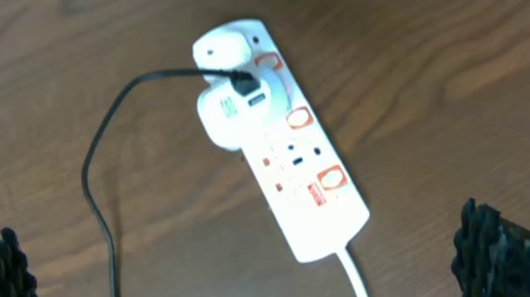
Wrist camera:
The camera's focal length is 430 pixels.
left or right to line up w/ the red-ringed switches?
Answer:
right
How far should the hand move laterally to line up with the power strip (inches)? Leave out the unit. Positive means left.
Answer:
-2.3
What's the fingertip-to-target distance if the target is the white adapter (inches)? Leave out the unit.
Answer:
9.0
